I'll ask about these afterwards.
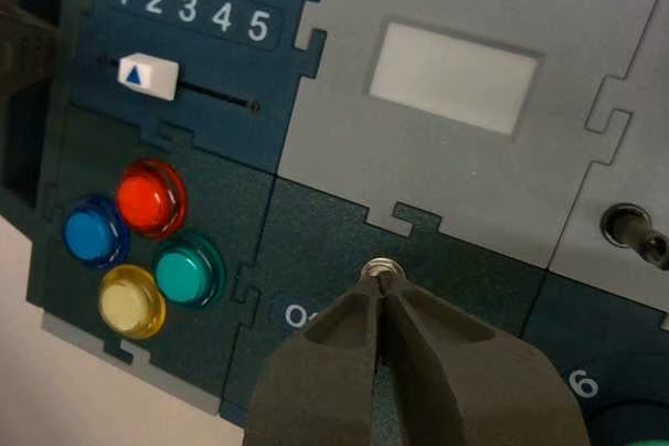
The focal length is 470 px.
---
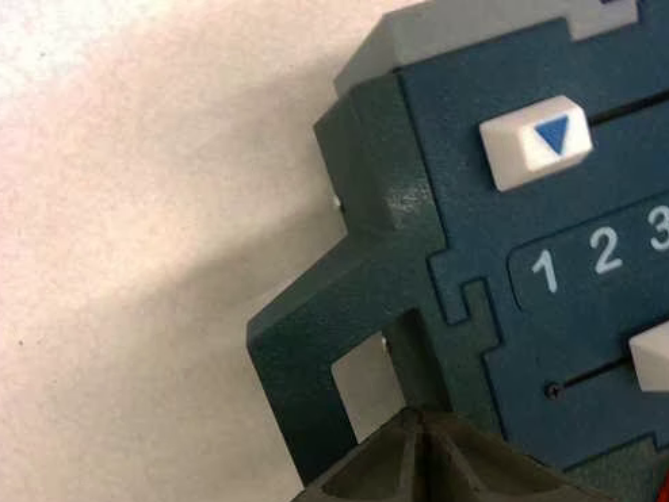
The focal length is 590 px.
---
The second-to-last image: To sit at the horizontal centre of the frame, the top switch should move right.
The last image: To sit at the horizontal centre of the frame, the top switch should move left.
